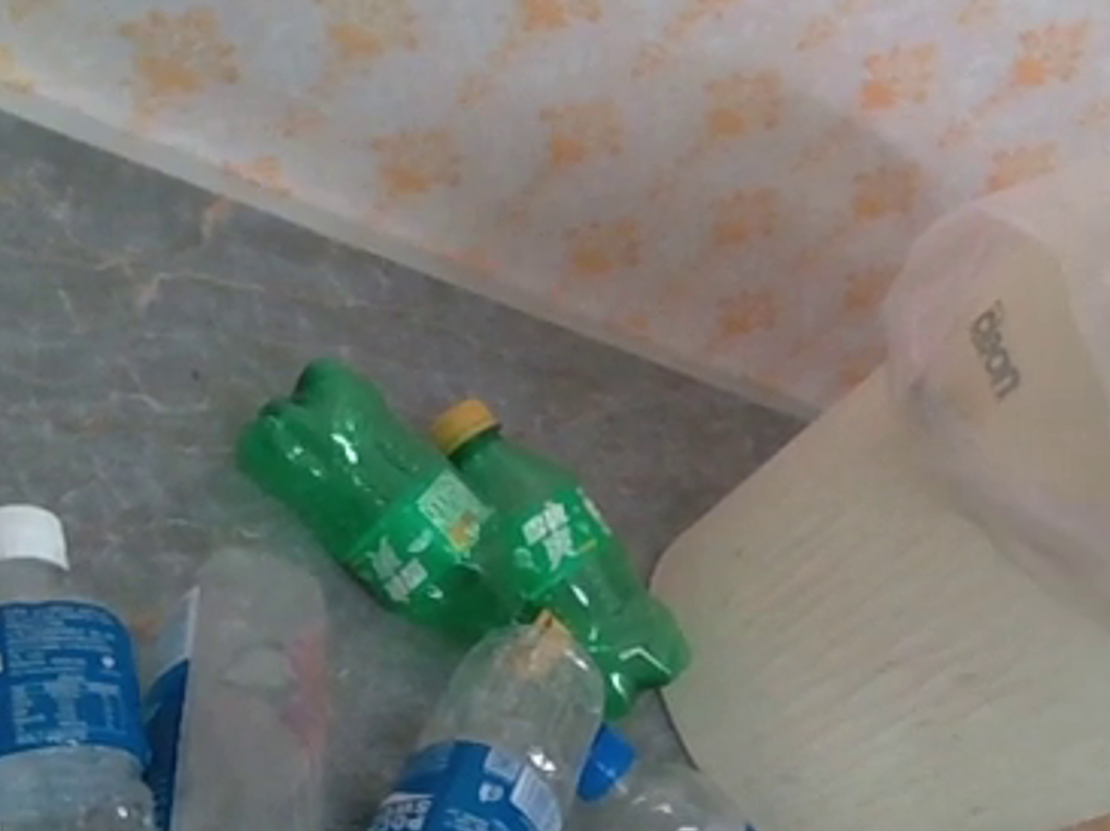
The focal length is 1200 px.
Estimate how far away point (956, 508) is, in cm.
47.6
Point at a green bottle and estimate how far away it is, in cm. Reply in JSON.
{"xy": [556, 556], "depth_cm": 52.7}
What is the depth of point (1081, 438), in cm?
42.5
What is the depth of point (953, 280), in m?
0.477
